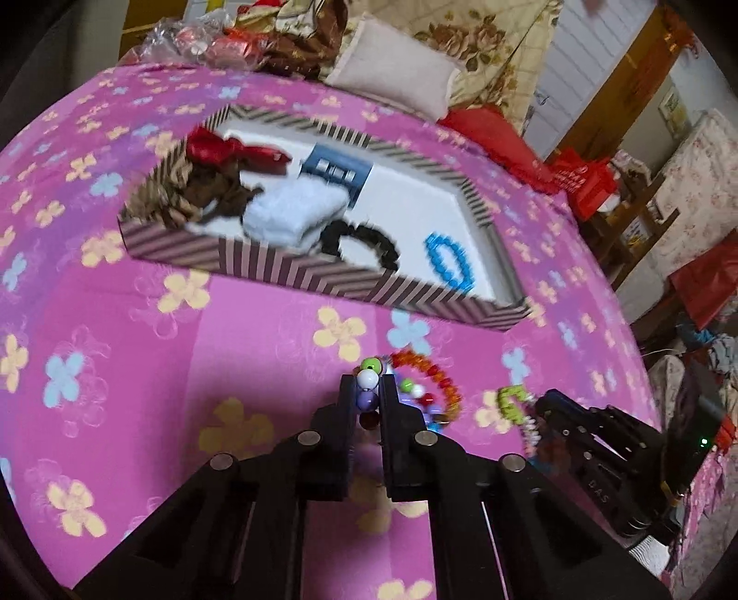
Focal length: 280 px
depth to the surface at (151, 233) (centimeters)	13.1
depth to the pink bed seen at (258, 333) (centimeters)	16.4
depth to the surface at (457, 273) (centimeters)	26.9
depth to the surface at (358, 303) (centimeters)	20.5
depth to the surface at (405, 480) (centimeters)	6.6
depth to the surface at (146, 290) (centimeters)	14.4
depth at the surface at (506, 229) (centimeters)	39.9
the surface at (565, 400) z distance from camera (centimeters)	18.9
